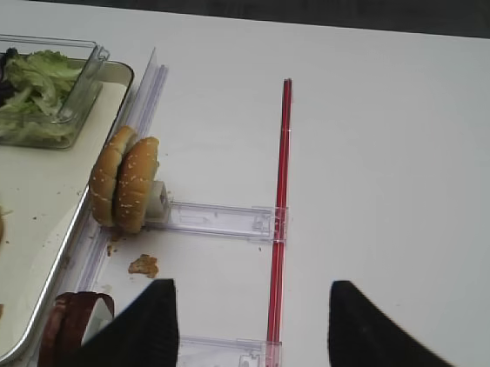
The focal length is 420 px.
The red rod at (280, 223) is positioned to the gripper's right.
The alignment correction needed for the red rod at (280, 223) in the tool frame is 28 mm to the right and 111 mm down.
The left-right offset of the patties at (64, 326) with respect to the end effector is 127 mm to the left.
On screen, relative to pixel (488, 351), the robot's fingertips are higher.
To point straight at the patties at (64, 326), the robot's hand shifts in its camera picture down.
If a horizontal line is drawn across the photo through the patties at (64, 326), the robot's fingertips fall above it.
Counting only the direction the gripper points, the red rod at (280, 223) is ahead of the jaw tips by 273 mm.
